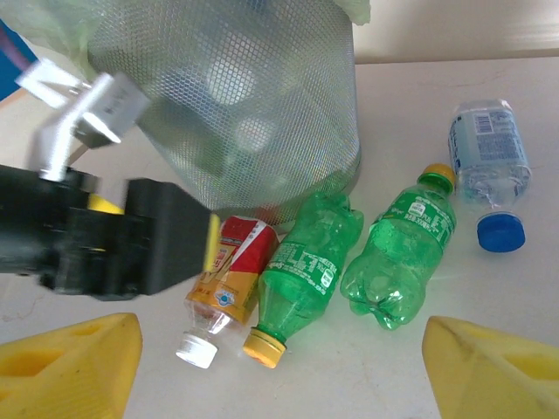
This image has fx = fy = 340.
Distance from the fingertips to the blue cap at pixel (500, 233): 25.0 centimeters.
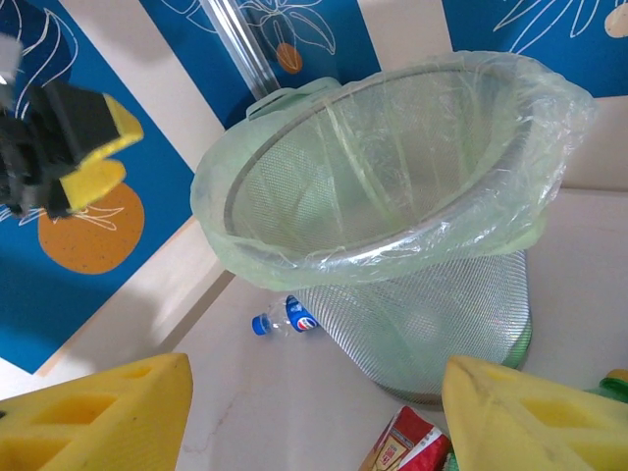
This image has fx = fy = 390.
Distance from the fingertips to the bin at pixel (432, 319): 22.1 centimeters.
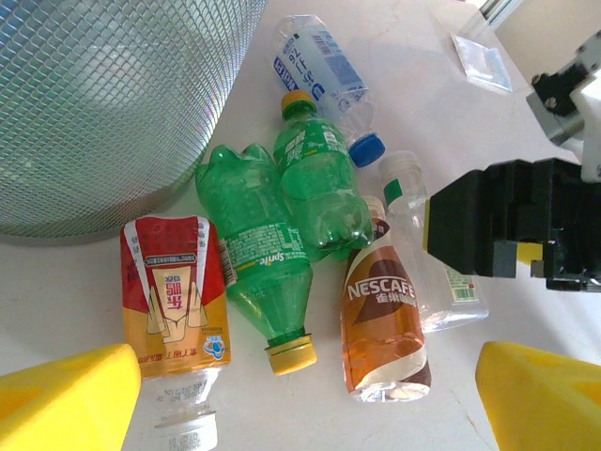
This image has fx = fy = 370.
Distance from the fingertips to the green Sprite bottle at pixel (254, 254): 14.4 centimeters.
